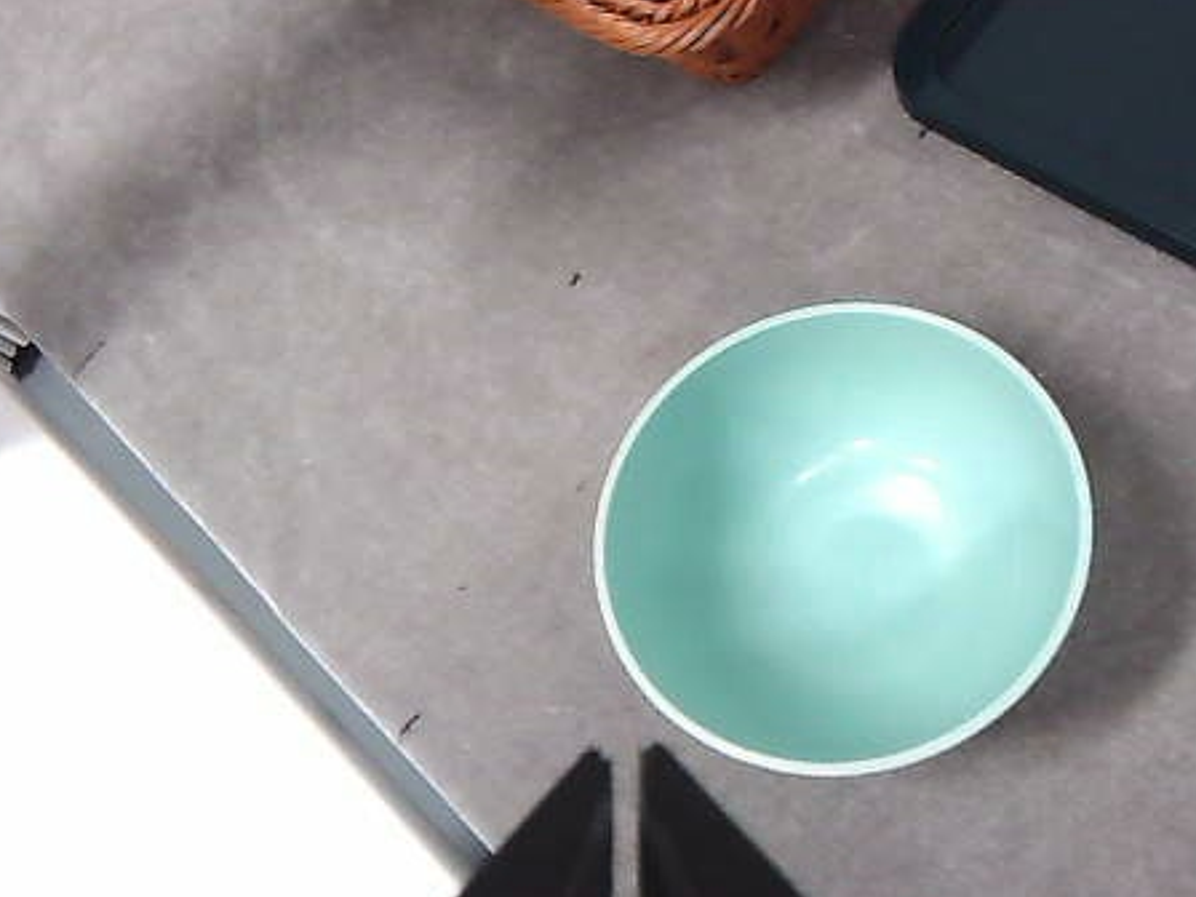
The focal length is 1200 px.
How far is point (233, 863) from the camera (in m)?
0.383
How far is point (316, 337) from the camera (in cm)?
44.5
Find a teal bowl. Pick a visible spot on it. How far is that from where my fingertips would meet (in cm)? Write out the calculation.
Where the fingertips would meet: at (629, 787), depth ≈ 12.3 cm
Teal bowl: at (844, 535), depth ≈ 34.0 cm
Forward = object depth − fingertip depth = 34.0 − 12.3 = 21.7 cm
Right of the fingertips ≈ 6.3 cm
Down from the fingertips ≈ -1.9 cm
Distance = √(forward² + right² + down²) = √(21.7² + 6.3² + (-1.9)²) = 22.7 cm
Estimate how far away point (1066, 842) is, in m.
0.299
